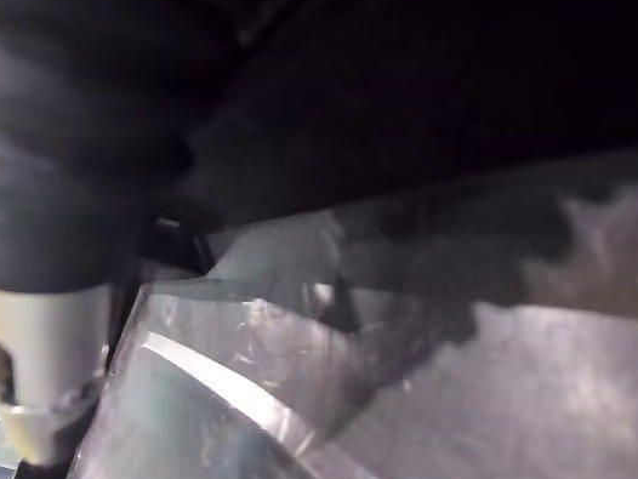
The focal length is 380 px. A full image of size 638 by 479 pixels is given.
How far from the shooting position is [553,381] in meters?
0.106

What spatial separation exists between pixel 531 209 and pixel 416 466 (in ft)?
0.298

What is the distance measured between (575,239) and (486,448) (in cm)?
6.9

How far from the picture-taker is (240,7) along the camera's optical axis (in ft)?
0.235

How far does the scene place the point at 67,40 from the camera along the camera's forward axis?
0.234ft

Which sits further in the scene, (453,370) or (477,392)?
(477,392)

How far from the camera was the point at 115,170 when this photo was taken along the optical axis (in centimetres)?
9.5

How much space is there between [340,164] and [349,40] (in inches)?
1.53

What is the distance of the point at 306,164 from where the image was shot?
11.5cm

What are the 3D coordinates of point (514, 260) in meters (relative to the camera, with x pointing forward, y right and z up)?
(0.085, 0.042, -0.005)

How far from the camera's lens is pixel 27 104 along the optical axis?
0.256 feet

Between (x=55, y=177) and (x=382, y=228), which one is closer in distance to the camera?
(x=55, y=177)

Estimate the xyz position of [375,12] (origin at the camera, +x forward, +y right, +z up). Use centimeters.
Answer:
(6.8, 0.9, 3.8)

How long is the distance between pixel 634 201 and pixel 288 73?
0.070m

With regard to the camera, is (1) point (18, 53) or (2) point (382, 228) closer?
(1) point (18, 53)

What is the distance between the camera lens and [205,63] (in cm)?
8.9

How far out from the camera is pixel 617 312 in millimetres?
69

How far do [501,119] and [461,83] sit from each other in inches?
0.48

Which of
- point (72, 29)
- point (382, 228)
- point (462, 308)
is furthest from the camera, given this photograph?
point (382, 228)

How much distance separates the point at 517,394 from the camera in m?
0.111

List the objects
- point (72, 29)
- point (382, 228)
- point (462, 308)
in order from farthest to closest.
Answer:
point (382, 228) → point (462, 308) → point (72, 29)

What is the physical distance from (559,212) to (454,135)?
0.089ft

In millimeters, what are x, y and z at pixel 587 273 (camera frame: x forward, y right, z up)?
(74, 50, -6)
